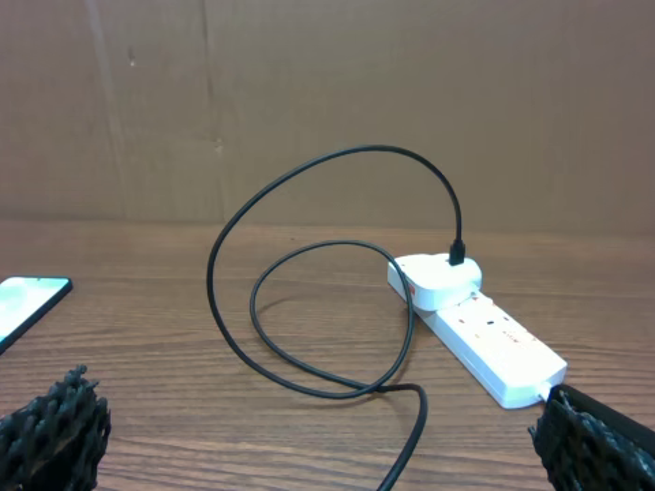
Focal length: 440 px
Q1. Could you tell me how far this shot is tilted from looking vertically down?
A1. 64°

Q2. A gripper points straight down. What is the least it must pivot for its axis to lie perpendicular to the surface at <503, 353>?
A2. 5°

